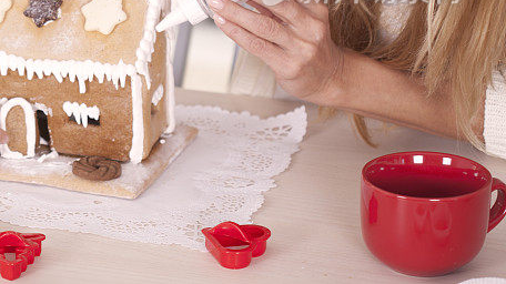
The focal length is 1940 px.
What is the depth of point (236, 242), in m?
1.372
